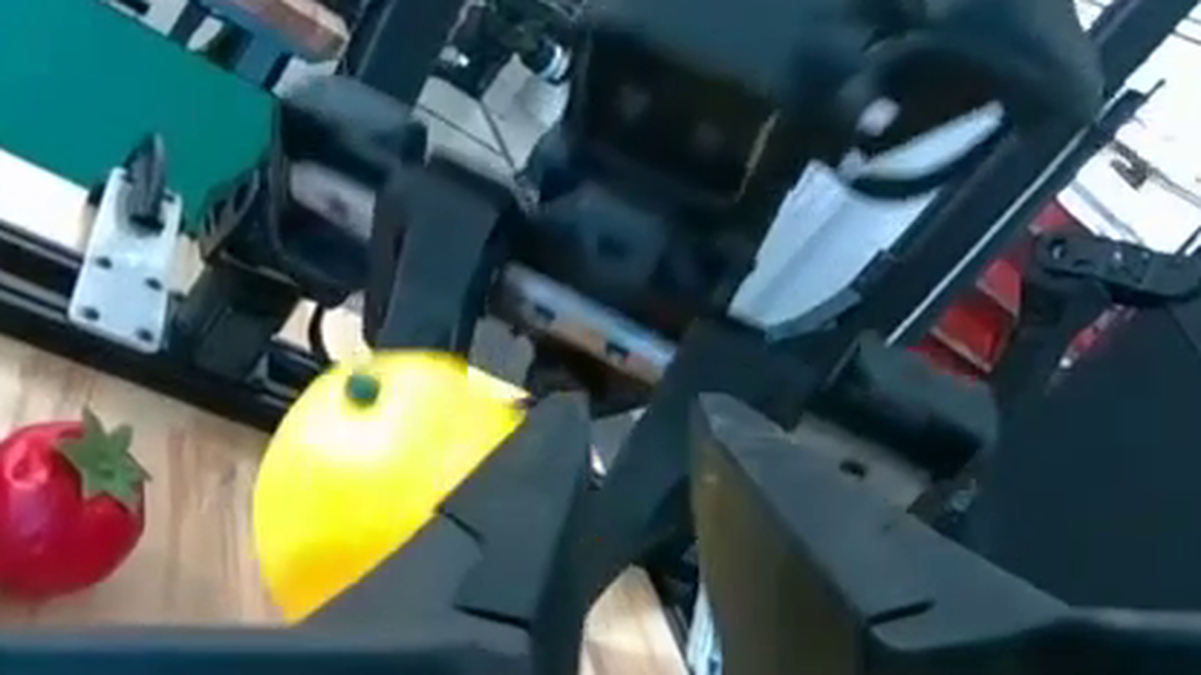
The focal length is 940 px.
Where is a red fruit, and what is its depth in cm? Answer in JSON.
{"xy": [50, 517], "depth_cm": 35.7}
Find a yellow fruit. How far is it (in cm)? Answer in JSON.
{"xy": [402, 416], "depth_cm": 14.9}
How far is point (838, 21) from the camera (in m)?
0.195
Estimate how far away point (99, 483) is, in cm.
36.7
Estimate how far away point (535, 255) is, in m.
0.228
